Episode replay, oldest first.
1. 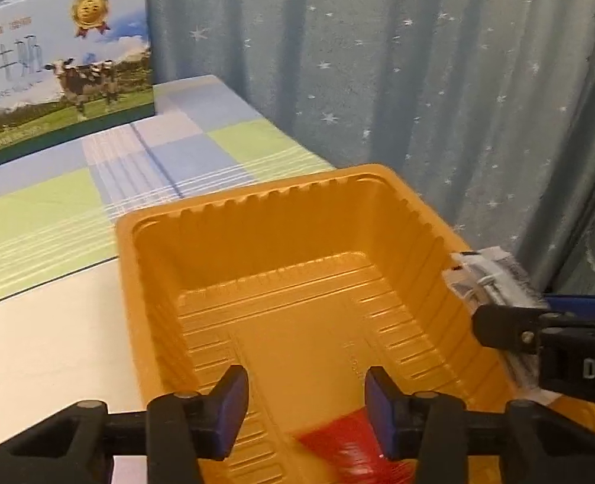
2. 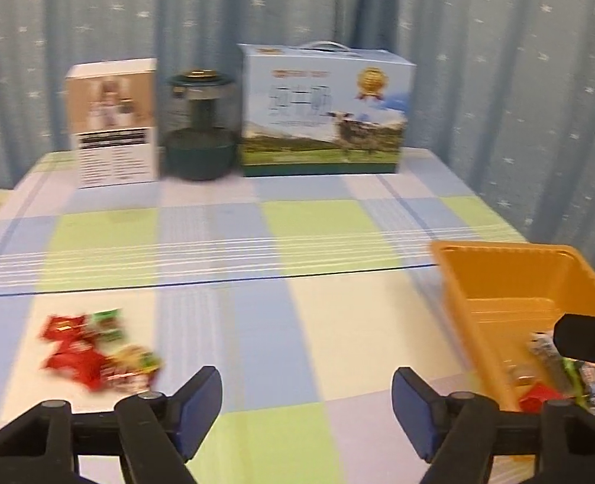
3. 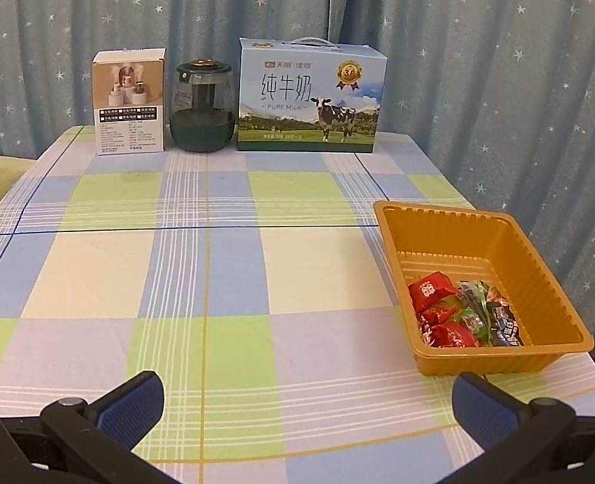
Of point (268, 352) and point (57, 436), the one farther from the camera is point (268, 352).
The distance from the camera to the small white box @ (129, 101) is 751 millimetres.
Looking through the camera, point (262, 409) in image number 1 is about 258 millimetres away.
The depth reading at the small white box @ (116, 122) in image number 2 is 626 millimetres.
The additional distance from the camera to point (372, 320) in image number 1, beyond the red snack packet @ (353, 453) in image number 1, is 88 millimetres.
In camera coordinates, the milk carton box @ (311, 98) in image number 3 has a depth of 813 millimetres.
